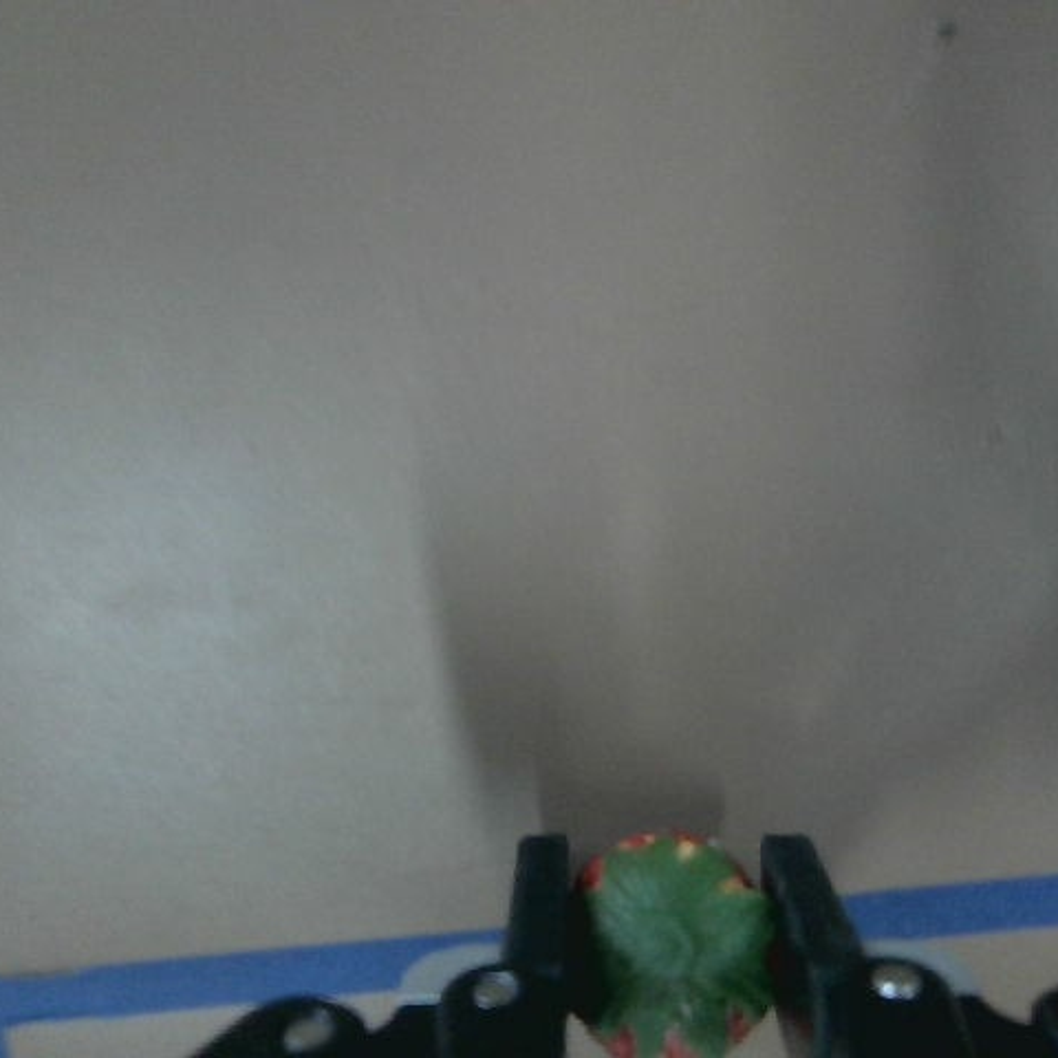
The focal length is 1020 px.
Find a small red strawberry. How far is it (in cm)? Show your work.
Position in the image: (679, 924)
Endpoints: (594, 945), (770, 945)
Span in pixels = 770 - 594 = 176 px
Actual span: about 2.3 cm
Depth = focal length * actual span / span in pixels = 1020 * 2.3 / 176 = 13.3 cm
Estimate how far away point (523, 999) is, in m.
0.111
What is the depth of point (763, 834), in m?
0.161
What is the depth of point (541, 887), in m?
0.141
